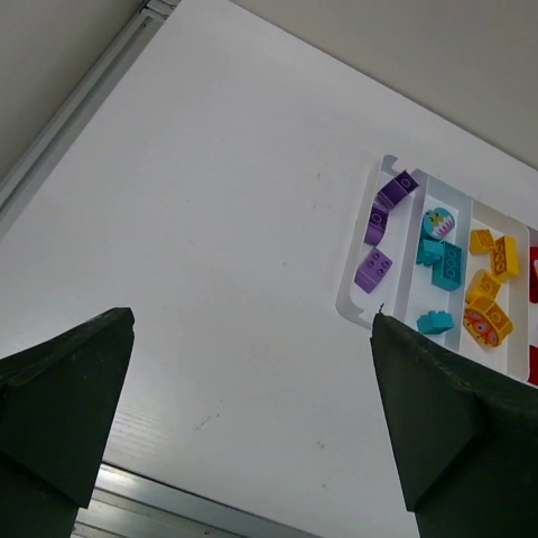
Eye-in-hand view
How far the fingers are from the purple brick seen at [376, 266]?
approx. 44.2cm
